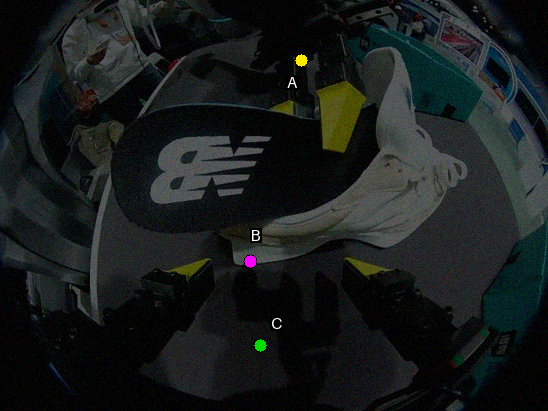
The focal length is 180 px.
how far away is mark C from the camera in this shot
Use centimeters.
13.2
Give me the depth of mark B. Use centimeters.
16.3
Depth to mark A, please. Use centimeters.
11.0
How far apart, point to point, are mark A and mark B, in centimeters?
18.0
